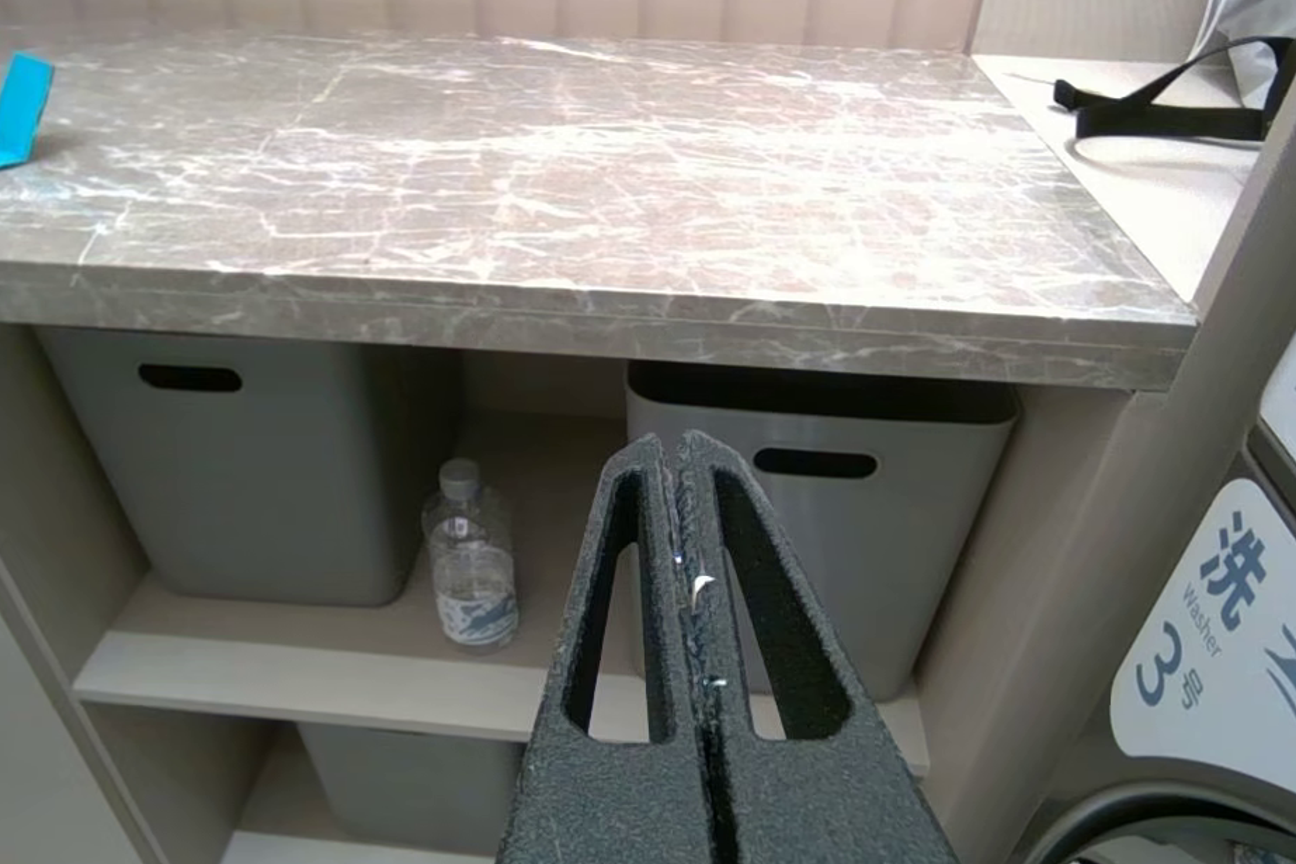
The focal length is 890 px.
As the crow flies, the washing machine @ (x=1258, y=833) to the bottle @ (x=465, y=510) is 53.0 centimetres.
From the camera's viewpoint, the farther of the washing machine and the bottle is the bottle.
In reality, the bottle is 6.6 centimetres wide.
